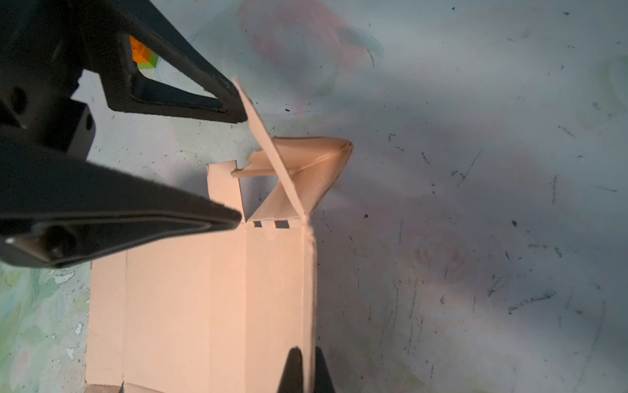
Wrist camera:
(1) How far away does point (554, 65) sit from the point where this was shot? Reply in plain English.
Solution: Measured from the camera, point (554, 65) is 7.7 in away.
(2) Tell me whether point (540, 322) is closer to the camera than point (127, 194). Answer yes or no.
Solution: No
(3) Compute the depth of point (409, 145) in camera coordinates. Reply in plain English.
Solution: From where the picture was taken, point (409, 145) is about 8.2 in away.
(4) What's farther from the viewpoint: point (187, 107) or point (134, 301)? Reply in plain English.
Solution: Of point (187, 107) and point (134, 301), the one with the larger depth is point (134, 301).
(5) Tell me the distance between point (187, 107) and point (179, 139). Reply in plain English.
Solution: Between point (187, 107) and point (179, 139), the distance is 6.4 in.
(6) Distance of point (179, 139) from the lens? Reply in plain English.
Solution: In camera coordinates, point (179, 139) has a depth of 11.1 in.
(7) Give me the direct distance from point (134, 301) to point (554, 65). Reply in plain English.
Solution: The vector from point (134, 301) to point (554, 65) has a length of 14.9 in.
